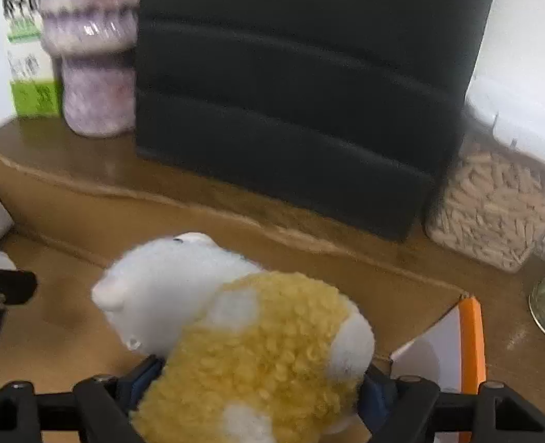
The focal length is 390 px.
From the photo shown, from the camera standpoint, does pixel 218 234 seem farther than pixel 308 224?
No

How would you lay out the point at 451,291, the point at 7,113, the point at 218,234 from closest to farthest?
1. the point at 451,291
2. the point at 218,234
3. the point at 7,113

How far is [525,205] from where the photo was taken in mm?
245

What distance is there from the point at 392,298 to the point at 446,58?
15.2 cm

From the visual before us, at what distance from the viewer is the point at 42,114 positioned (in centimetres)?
40.2

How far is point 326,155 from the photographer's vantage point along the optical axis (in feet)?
0.938

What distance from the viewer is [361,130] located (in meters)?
0.265

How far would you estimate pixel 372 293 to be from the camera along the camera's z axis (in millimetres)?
179

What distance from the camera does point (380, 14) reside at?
213mm

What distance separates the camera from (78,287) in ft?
0.722

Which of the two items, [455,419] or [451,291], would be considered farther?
[451,291]

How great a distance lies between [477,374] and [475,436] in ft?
0.250

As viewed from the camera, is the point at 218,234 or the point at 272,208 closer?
the point at 218,234

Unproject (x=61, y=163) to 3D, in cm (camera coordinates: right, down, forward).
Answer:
(-20.0, -6.1, 32.8)

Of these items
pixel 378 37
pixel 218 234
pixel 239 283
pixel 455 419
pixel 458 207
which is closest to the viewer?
pixel 455 419

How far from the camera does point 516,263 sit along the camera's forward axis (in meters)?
0.277

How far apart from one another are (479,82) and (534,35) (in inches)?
3.15

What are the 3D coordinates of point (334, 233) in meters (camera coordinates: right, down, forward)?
(0.048, 0.009, 0.297)

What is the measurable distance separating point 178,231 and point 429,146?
0.574 ft

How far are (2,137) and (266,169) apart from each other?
1.048ft

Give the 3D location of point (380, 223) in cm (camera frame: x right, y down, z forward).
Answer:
(8.5, 0.1, 29.6)

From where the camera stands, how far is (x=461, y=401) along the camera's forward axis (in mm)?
82

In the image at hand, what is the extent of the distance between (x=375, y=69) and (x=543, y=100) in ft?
0.629
